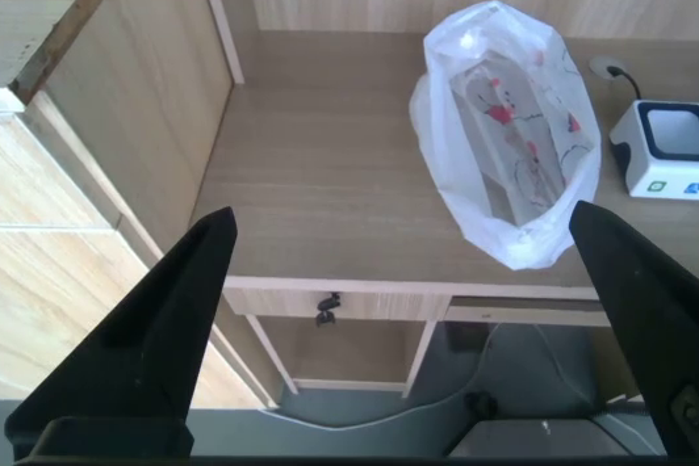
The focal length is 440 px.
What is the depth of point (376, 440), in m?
1.039
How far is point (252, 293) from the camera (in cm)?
53.4
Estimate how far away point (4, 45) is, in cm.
28.0
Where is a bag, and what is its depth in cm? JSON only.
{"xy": [502, 116], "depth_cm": 60.2}
